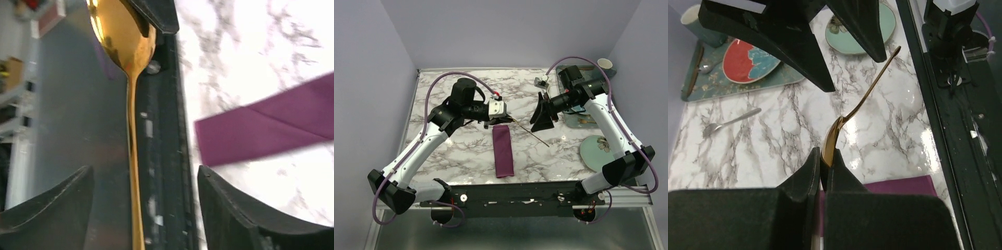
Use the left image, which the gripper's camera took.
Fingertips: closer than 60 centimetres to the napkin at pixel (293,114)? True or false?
true
